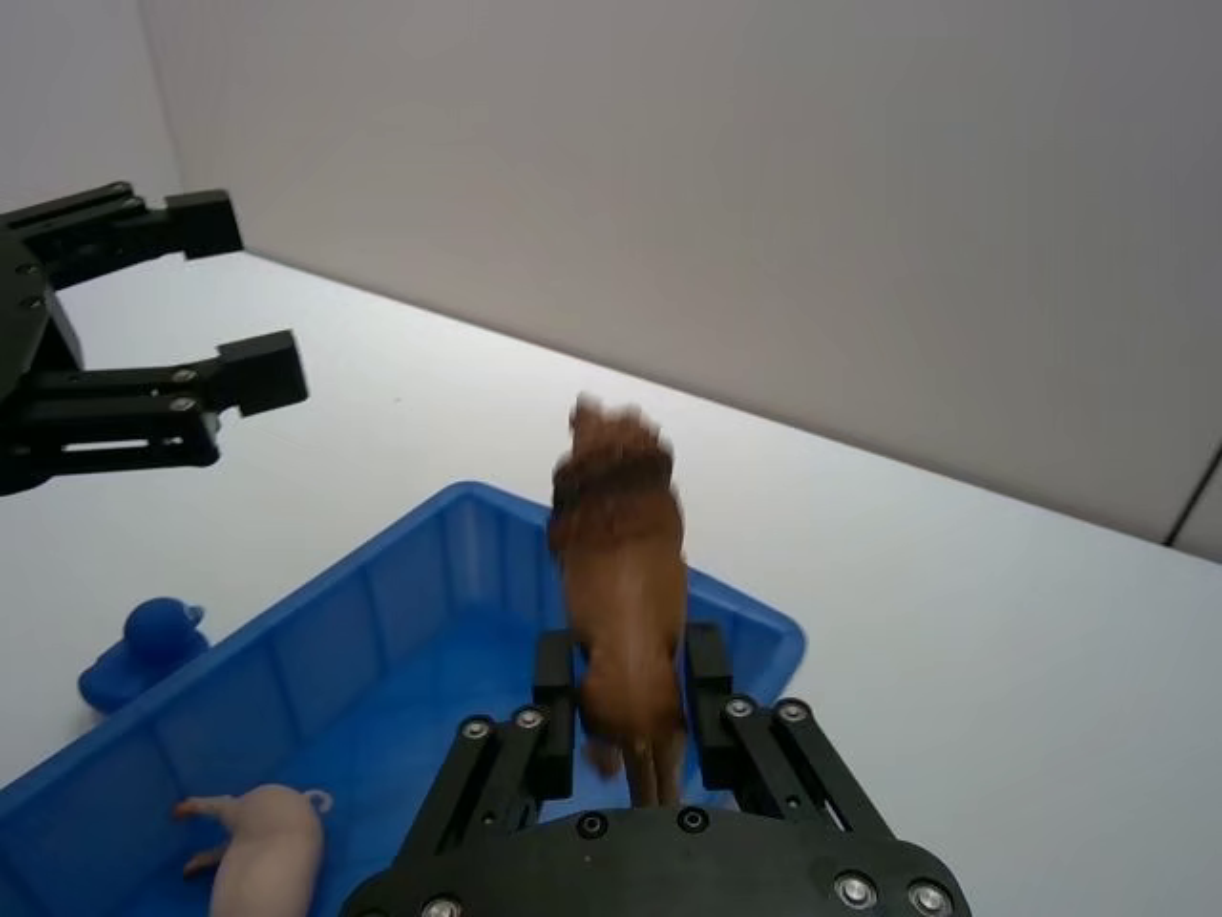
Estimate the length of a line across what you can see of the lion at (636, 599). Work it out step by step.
True size: about 2.7 cm
Edge pixels: (566, 604), (686, 597)
Size in pixels = sqrt((686 - 566)^2 + (604 - 597)^2) = 120 px
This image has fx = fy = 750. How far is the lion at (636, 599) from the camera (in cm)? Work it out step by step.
Distance from the camera = focal length * true size / size in pixels = 750 * 2.7 / 120 = 16.9 cm
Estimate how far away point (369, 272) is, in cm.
71.7
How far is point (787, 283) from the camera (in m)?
0.508
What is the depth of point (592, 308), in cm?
60.1
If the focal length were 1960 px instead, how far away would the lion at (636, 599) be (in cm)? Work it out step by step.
Distance from the camera = focal length * true size / size in pixels = 1960 * 2.7 / 120 = 44.1 cm
